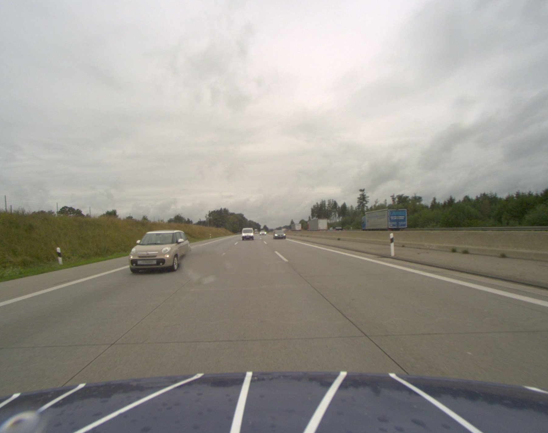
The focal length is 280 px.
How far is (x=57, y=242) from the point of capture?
18.3 meters

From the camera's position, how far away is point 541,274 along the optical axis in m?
8.14

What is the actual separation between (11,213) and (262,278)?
65.9 ft

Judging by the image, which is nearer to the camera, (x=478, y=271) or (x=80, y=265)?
(x=478, y=271)

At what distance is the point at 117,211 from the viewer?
4469 cm

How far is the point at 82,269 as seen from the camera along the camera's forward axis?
1253 cm

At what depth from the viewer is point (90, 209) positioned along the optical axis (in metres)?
27.6

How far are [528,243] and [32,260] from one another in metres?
22.5

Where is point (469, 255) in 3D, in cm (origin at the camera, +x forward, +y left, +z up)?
(1178, -767, -158)

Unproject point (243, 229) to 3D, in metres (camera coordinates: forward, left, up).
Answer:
(44.31, 5.14, -2.14)

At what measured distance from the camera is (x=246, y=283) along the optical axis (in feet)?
27.9

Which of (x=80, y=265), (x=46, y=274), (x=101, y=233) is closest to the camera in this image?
(x=46, y=274)

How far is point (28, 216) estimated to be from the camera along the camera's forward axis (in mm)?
18971

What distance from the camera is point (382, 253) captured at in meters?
15.6

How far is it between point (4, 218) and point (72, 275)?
10.2 meters

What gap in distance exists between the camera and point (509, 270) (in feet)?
29.4

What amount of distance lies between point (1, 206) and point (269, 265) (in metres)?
18.7

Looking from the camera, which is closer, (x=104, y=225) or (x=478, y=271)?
(x=478, y=271)

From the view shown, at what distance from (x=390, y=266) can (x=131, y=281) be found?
9763mm

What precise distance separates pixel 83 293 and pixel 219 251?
14.1 meters

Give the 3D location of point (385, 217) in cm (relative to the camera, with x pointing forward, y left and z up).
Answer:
(3996, -1496, -22)

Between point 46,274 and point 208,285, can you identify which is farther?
point 46,274

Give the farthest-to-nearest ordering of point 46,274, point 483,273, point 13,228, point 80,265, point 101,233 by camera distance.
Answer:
point 101,233 > point 13,228 > point 80,265 > point 46,274 > point 483,273
